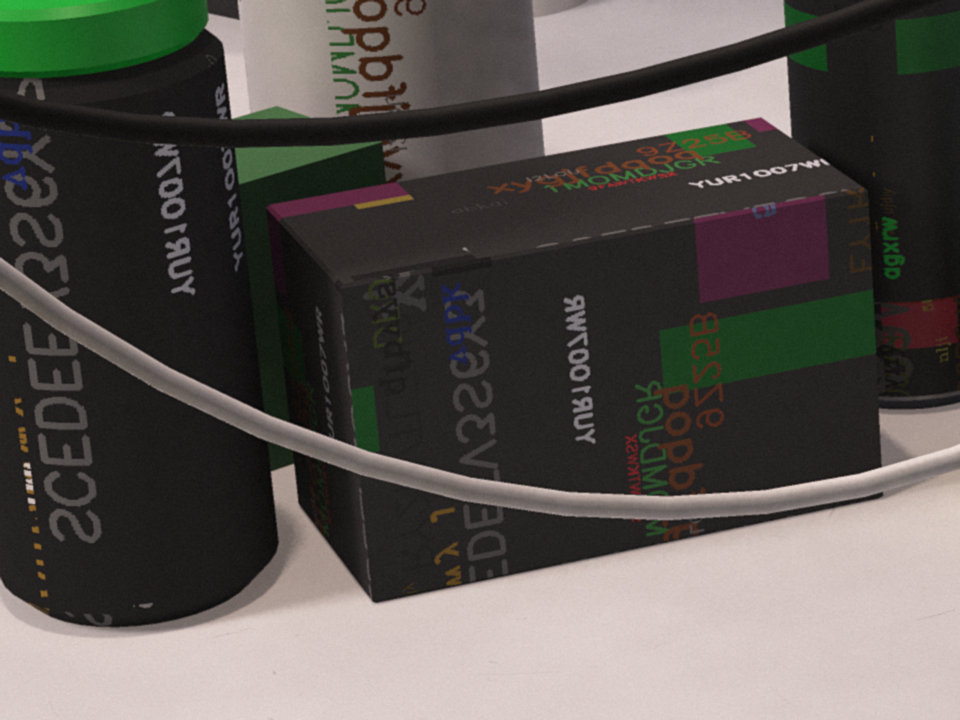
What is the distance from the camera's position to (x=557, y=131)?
1.179 metres

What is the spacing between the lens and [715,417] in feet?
2.855

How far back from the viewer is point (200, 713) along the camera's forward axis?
81.4 cm

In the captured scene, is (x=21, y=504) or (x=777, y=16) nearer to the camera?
(x=21, y=504)

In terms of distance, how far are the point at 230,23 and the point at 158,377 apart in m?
0.752

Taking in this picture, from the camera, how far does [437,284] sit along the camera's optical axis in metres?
0.839

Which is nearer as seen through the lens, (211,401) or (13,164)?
(211,401)

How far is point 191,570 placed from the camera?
851mm

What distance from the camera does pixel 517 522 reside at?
863 millimetres

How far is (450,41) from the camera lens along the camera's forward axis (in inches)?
38.05

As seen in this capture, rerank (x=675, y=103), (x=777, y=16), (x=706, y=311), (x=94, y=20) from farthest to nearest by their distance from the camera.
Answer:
(x=777, y=16), (x=675, y=103), (x=706, y=311), (x=94, y=20)

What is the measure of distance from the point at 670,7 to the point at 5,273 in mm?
742

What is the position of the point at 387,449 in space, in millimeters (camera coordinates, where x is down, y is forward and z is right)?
(20, 848, -20)

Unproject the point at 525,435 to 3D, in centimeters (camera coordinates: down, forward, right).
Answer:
(1.7, 85.7, 1.0)

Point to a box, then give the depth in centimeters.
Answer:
[577,345], 85.4 centimeters

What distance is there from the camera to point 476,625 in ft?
2.768

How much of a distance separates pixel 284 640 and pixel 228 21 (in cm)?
51.9

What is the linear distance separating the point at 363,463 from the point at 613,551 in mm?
284
